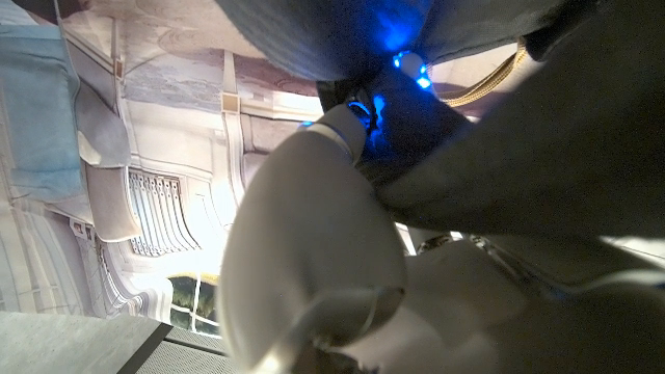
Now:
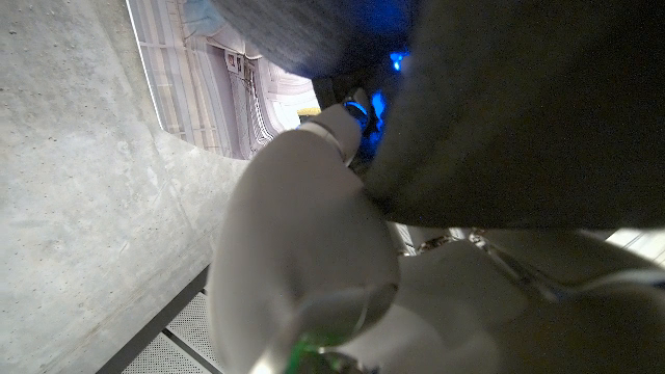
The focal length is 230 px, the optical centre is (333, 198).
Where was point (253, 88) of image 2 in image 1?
[104, 263]
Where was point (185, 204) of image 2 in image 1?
out of view
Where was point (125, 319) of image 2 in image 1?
out of view
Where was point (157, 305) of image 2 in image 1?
out of view
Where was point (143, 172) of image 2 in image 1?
out of view
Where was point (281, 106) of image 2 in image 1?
[140, 280]
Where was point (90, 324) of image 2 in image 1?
out of view
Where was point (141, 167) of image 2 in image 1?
out of view
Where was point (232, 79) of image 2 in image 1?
[80, 244]
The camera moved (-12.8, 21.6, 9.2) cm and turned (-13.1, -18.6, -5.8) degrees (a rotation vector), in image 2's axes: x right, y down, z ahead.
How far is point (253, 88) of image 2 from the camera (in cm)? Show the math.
Match in image 1: (104, 263)
Lens distortion: small, but non-square pixels can throw off triangulation
Depth ≈ 60.2 cm
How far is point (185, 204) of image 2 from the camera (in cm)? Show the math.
Match in image 1: out of view, so can't triangulate
Depth ≈ 102.4 cm
